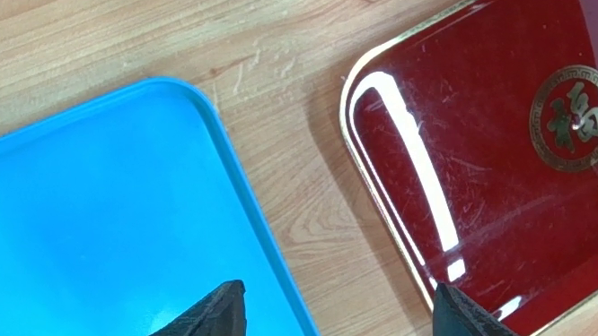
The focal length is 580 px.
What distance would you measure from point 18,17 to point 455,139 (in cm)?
19.7

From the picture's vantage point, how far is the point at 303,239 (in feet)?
0.908

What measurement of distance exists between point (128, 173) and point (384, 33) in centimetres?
13.2

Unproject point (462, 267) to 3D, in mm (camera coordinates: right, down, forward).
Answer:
(85, 52, 294)

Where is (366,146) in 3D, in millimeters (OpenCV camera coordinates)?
(32, -10, 277)

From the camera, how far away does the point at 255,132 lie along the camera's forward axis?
0.268 m

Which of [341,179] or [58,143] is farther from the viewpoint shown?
[341,179]

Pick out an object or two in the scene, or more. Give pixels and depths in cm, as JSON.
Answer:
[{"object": "red tray", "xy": [515, 210], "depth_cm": 29.7}, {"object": "blue tray", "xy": [28, 264], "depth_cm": 24.9}]

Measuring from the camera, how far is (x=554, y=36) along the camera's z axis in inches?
11.55

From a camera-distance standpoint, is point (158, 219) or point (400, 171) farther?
point (400, 171)

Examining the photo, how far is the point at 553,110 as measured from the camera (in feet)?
0.974

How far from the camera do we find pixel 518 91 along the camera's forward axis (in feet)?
0.956

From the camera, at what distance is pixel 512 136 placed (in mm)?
293

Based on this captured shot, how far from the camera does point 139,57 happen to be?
0.254m

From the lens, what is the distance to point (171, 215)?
260 millimetres

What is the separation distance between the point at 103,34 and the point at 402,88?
13.3 cm

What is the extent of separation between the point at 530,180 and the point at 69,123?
0.222 meters

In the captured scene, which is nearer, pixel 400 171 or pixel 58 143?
pixel 58 143
